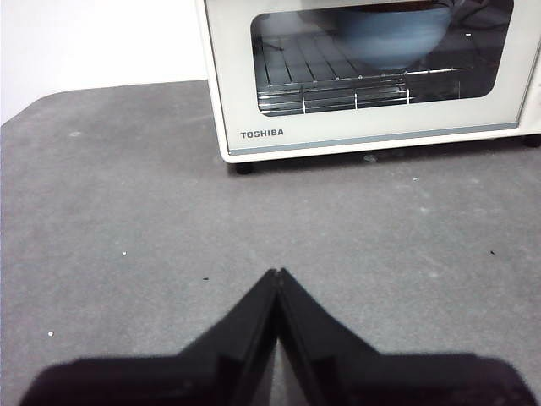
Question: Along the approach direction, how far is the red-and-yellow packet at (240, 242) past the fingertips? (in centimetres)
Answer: I can't answer that: there isn't a red-and-yellow packet in the photo.

